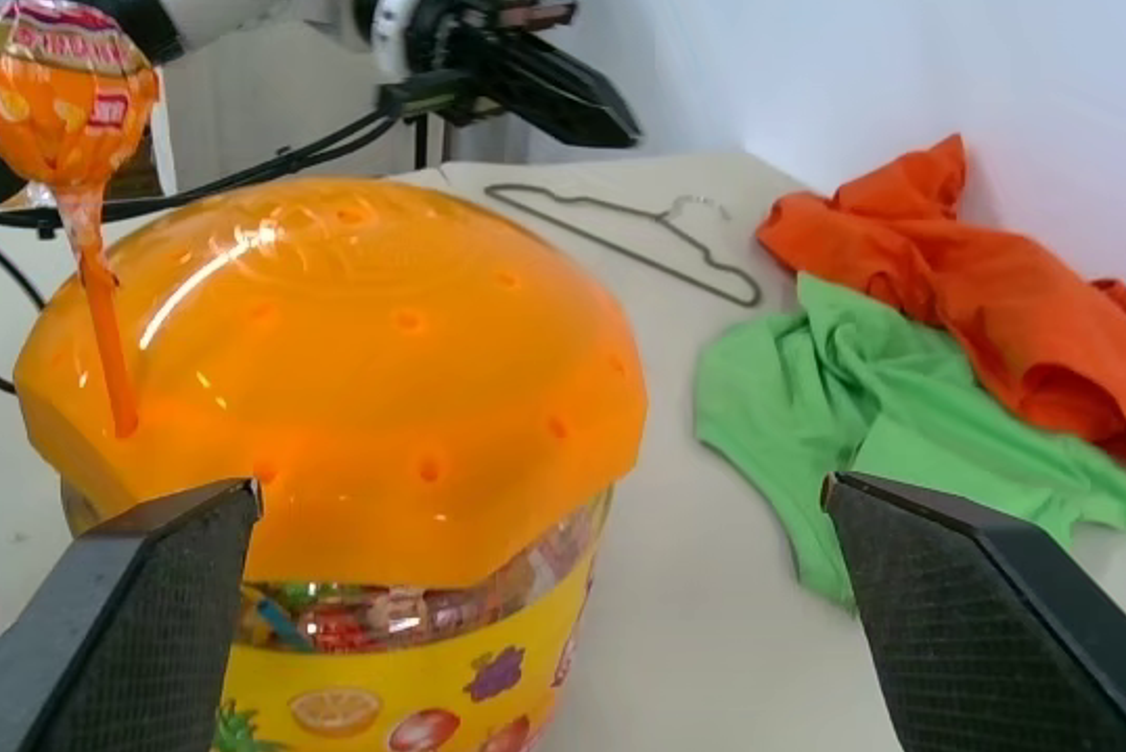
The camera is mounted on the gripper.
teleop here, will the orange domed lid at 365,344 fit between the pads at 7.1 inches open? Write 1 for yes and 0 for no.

1

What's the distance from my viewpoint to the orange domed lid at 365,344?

Around 6.5 inches.

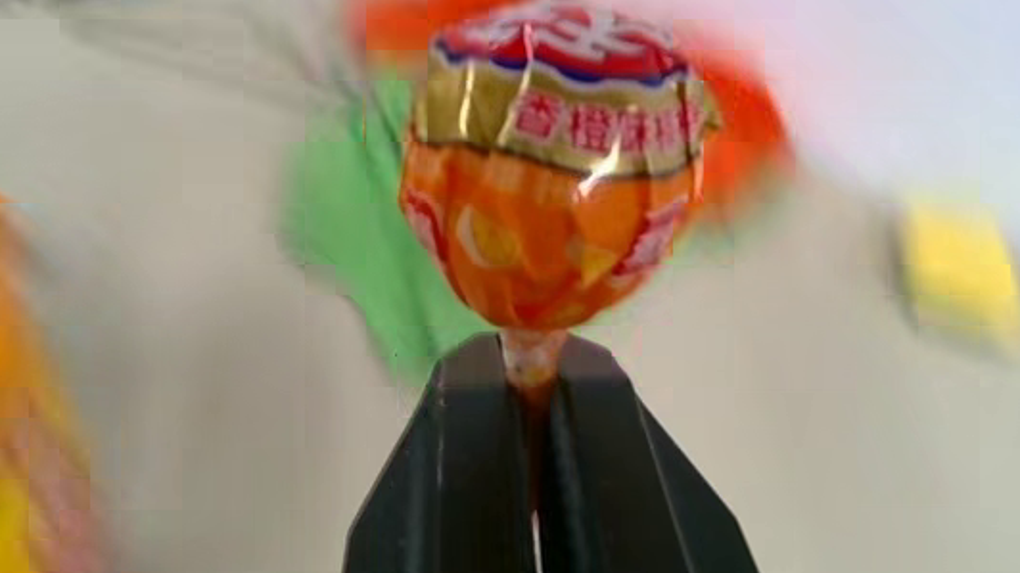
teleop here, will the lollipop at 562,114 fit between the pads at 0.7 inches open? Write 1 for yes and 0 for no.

0

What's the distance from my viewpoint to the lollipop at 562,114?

Around 2.7 inches.

